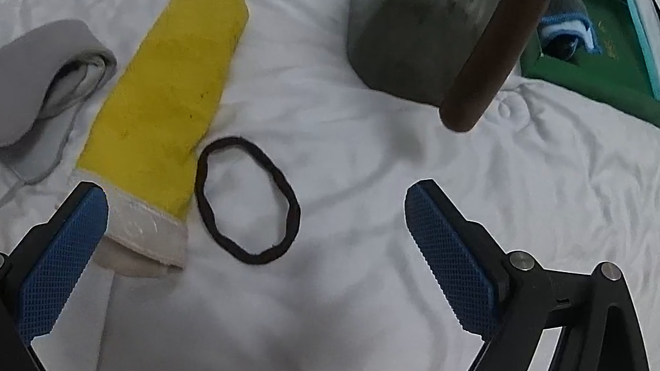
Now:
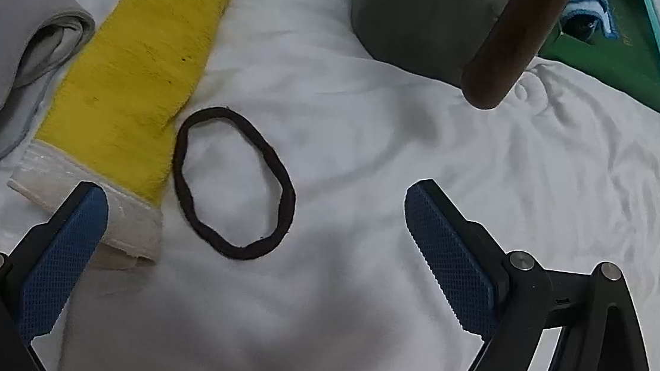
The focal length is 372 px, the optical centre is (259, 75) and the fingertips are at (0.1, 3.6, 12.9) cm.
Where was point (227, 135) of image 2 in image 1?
[241, 160]
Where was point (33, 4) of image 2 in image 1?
[59, 43]
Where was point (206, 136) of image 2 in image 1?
[223, 162]
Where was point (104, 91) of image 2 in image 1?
[134, 126]
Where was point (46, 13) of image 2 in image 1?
[71, 51]
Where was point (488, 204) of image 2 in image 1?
[476, 212]
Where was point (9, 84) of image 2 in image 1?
[36, 112]
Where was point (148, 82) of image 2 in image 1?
[171, 116]
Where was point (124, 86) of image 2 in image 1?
[150, 121]
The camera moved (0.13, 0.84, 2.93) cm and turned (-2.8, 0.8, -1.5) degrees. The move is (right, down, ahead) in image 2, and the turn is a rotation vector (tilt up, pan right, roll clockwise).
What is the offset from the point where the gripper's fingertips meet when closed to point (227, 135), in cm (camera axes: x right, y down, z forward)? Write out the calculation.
In image 1: (241, 160)
Lens distortion: small
Corrected for the turn = (241, 160) rotated by (2.8, -0.8, 1.5) degrees = (234, 141)
Disparity in x = 234 - 227 = 7 px, too small to triangulate
Depth by eye ≈ 17.5 cm
Right of the camera = (x - centre x) × depth / focal length = (227 - 259) × 17.5 / 372 = -1.5 cm
Down from the camera = (y - centre y) × depth / focal length = (135 - 75) × 17.5 / 372 = 2.8 cm
Offset = (right, down, depth) - fingertips = (-1.5, 2.8, 17.5) - (0.1, 3.6, 12.9) = (-1.6, -0.8, 4.6) cm
Would closing now pinch that exact spot? no
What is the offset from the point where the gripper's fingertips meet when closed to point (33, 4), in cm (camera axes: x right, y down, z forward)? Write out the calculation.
In image 1: (59, 43)
Lens distortion: too large to triangulate
Depth by eye ≈ 18.7 cm
Right of the camera ≈ -13.3 cm
Down from the camera ≈ -4.2 cm
Offset = (right, down, depth) - fingertips = (-13.3, -4.2, 18.7) - (0.1, 3.6, 12.9) = (-13.4, -7.8, 5.8) cm
Would closing now pinch that exact spot? no
